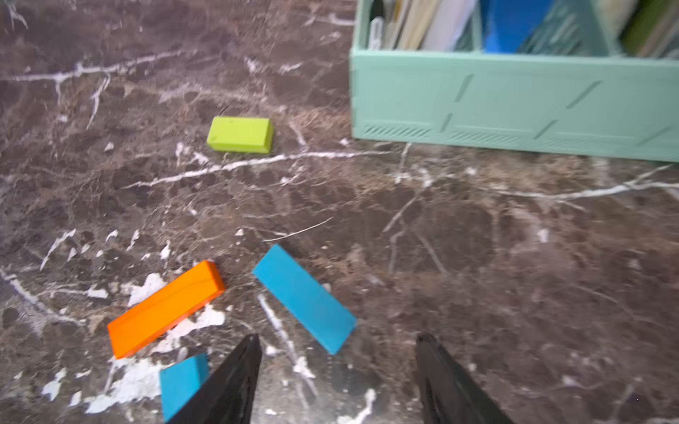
what in-plane offset gets the end effector aligned with the mint file holder at x=515, y=102 in the wrist cam view
Measure in m.
=> Just 0.132 m to the right and 0.077 m up.
